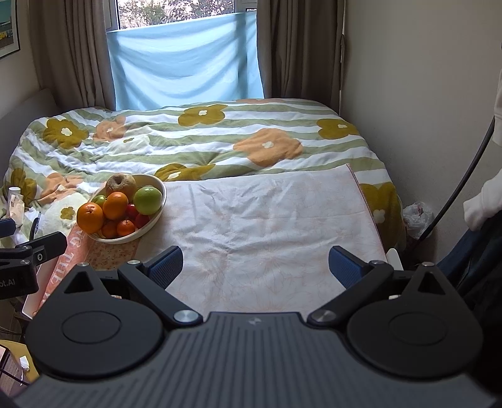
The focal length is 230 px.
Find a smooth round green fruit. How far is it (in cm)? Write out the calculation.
Pixel: (147, 197)
Edge pixels: (148, 185), (148, 215)
Size in pixels = 215 - 185 = 30 px
Physical size ≈ 5.4 cm
Distance = focal length · physical size / size in pixels = 230 · 5.4 / 30 = 41.4 cm
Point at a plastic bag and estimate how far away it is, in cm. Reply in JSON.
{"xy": [417, 216], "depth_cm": 76.1}
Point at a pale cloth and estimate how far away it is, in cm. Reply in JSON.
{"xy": [255, 240], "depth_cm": 40.5}
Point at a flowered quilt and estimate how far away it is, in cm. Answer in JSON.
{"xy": [63, 158], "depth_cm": 93.0}
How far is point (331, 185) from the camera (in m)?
0.505
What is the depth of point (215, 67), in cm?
148.3
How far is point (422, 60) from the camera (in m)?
0.631
